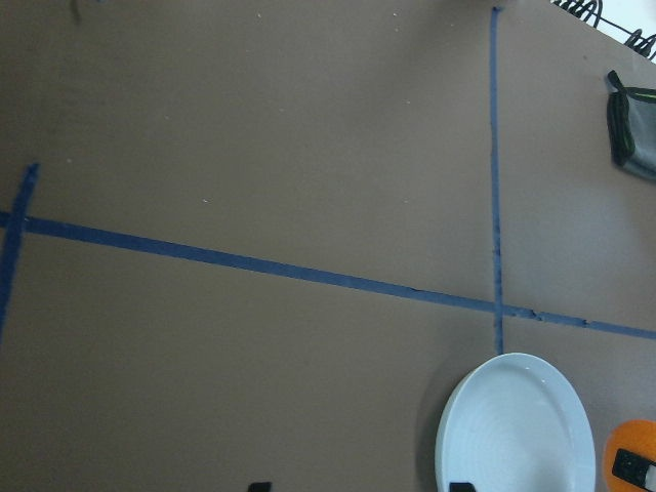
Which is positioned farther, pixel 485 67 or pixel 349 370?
pixel 485 67

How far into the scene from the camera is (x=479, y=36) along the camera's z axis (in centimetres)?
52.6

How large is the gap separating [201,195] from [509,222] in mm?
316

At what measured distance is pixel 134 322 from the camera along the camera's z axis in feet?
1.035

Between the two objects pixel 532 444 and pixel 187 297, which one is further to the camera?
pixel 532 444

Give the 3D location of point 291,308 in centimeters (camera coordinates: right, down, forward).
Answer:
(-2.8, 4.6, 36.7)

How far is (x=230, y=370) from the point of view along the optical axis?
0.338m

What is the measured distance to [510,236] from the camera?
1.614ft

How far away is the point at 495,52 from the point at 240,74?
309 millimetres

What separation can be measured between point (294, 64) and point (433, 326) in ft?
0.851

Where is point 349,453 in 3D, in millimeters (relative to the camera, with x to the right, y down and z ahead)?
(16, 157, 367)

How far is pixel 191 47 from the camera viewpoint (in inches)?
14.54

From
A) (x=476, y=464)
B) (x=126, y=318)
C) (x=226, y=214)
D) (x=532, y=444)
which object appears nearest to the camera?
(x=126, y=318)

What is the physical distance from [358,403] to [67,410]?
0.205 meters

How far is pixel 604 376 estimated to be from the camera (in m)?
0.517

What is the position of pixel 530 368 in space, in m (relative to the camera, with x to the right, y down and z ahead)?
(0.192, 0.114, 0.454)

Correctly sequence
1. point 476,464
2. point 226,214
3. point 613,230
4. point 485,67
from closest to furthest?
point 226,214
point 476,464
point 485,67
point 613,230

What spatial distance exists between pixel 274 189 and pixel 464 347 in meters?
0.225

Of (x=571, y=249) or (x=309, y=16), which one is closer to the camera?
(x=309, y=16)

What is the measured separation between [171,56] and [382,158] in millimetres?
194

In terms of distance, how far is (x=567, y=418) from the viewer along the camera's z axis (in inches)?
18.45

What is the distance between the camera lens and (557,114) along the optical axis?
56.4cm

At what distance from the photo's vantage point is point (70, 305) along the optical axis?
0.300 metres
